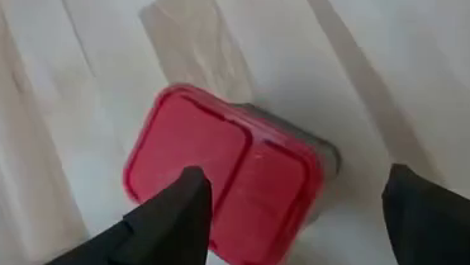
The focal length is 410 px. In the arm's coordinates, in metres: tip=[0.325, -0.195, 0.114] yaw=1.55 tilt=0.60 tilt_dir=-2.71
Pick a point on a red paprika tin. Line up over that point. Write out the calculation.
Red paprika tin: at (223, 193)
Going straight down, the gripper lands at: (316, 189)
Gap right in the picture ≈ -0.034 m
Gap up in the picture ≈ -0.002 m
Picture right, in the arm's axes = (cos(yaw), sin(yaw)) = (cos(1.55), sin(1.55)) = (0.021, 1.000)
Picture up, in the arm's axes = (-sin(yaw), cos(yaw)) = (-1.000, 0.021)
Move = gap right · picture right + gap up · picture up = -0.034 · (0.021, 1.000) + (-0.002) · (-1.000, 0.021) = (0.001, -0.034) m
Goal = tip + move = (0.325, -0.195) + (0.001, -0.034) = (0.326, -0.229) m
Distance to move = √(0.001² + (-0.034)²) = 0.034 m
Lined up already (within 0.02 m)? 0.034 ≥ 0.02, so no
